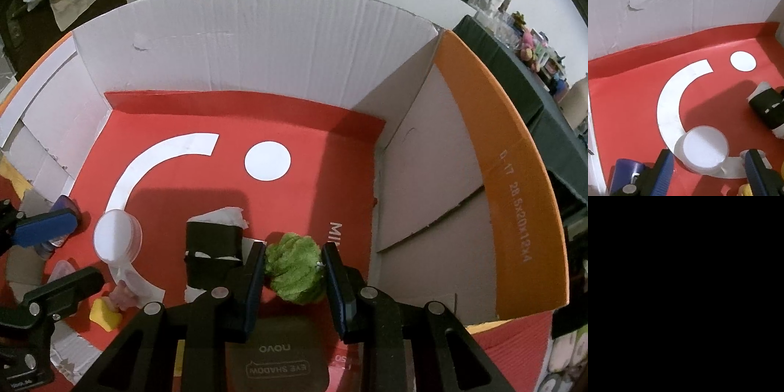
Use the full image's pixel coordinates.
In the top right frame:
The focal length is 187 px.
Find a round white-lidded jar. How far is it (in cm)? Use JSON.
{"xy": [704, 149], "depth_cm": 14.2}
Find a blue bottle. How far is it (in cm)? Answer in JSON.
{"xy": [625, 171], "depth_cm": 10.9}
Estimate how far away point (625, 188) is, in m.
0.075
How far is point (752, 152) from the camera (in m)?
0.107
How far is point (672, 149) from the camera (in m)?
0.151
